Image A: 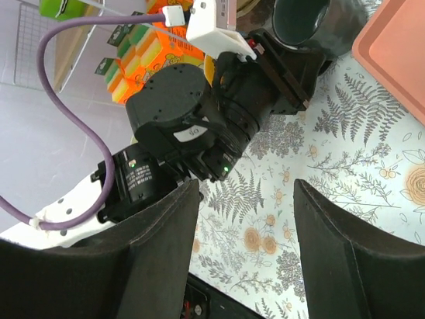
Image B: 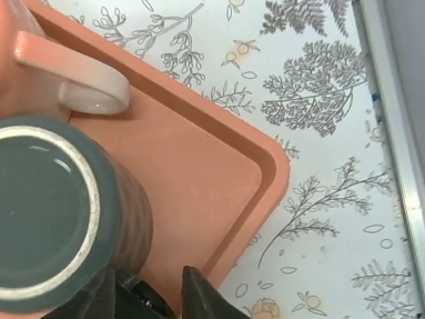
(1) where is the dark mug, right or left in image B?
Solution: Left.
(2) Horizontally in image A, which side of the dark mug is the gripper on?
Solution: Left.
